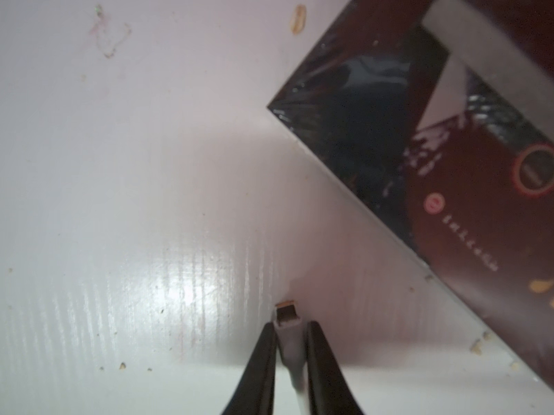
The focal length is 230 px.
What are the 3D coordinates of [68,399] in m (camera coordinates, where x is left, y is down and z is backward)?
(0.091, 0.078, -0.108)

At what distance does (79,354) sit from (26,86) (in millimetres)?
99

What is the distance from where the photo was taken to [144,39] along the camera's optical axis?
8.1cm

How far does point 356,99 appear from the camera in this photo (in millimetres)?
69

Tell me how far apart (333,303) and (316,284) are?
0.011 metres

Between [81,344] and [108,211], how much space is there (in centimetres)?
5.6

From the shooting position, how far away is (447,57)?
0.064 metres

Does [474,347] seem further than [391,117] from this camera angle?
Yes

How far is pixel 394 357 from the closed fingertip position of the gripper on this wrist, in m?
0.046

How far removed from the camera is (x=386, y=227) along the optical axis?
0.253 feet

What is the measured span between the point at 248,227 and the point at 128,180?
4.7 centimetres

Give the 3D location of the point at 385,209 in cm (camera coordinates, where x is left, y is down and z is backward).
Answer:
(-3.6, 0.0, -7.4)

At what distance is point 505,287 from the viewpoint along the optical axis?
0.076 metres

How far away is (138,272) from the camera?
9.6cm

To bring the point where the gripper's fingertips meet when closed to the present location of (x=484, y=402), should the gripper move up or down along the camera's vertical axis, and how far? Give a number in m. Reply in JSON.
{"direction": "down", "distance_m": 0.032}

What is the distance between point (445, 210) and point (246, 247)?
0.071m

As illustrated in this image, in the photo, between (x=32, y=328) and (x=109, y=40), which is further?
(x=32, y=328)

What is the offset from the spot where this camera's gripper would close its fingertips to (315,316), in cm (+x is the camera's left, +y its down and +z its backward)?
(-1.0, -0.7, -0.1)

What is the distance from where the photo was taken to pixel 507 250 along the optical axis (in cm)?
7.4

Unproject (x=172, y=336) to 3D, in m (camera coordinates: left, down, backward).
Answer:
(0.043, 0.050, -0.101)

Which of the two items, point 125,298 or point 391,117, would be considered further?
point 125,298

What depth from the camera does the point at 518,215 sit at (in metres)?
0.071

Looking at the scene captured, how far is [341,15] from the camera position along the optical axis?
2.60 inches

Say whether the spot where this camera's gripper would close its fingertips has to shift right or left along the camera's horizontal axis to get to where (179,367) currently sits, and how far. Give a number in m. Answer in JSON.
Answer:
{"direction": "left", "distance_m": 0.047}

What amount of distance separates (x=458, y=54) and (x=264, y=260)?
8.8cm
